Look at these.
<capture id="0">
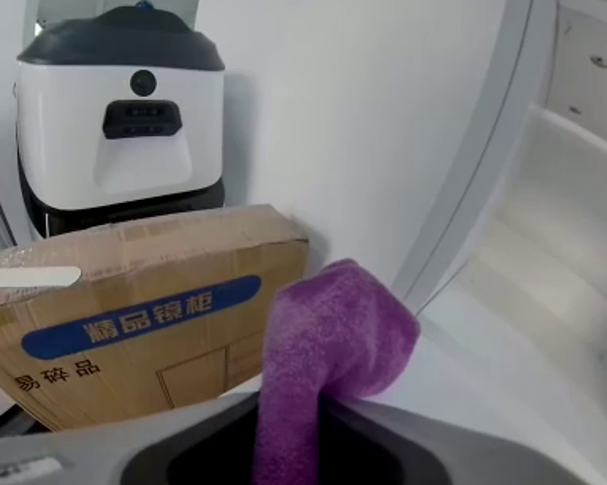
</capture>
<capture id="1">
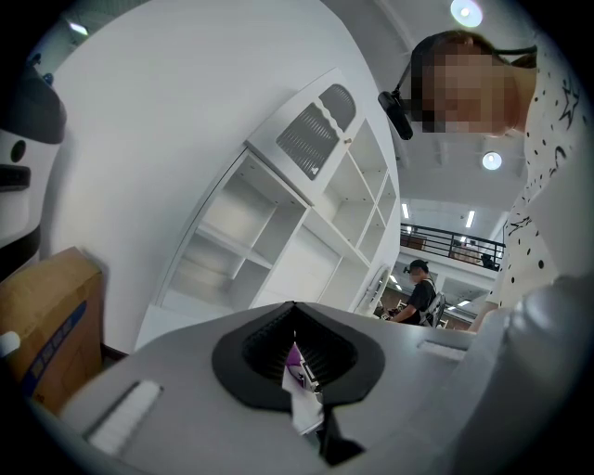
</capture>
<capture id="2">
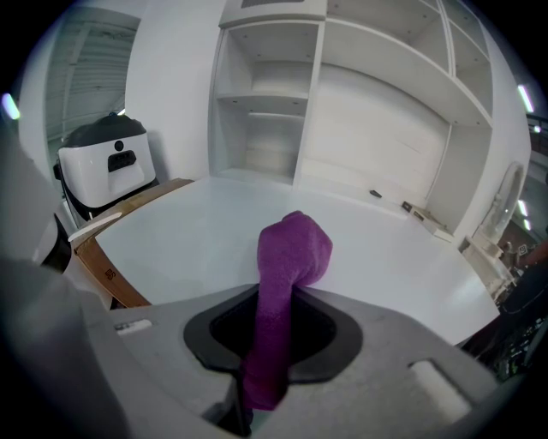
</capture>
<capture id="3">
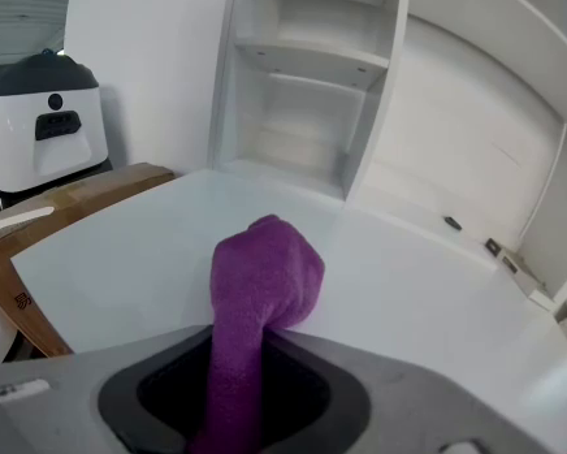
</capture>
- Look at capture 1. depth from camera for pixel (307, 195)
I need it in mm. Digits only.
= 445
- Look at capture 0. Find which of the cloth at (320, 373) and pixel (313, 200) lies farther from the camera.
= pixel (313, 200)
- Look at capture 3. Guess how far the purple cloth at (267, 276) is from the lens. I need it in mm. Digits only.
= 104
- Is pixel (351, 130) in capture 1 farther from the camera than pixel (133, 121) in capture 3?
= No.
